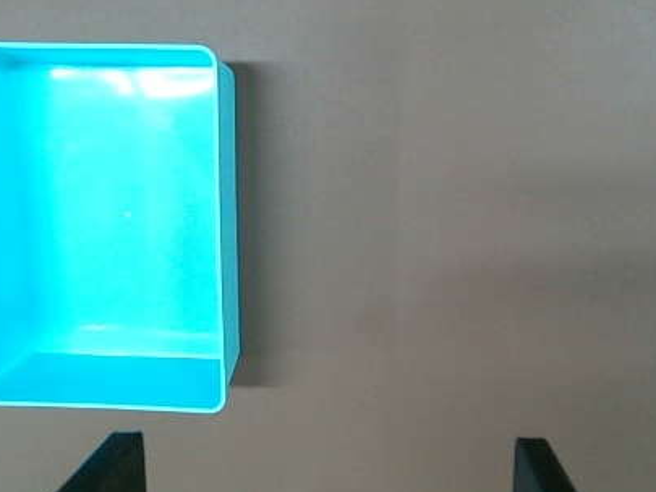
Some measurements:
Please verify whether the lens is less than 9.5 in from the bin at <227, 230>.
No
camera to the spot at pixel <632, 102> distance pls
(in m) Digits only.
0.59
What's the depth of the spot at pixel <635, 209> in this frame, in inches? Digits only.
24
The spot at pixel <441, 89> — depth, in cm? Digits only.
60
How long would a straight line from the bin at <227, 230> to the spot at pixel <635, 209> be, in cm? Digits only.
40
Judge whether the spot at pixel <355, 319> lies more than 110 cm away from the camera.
No
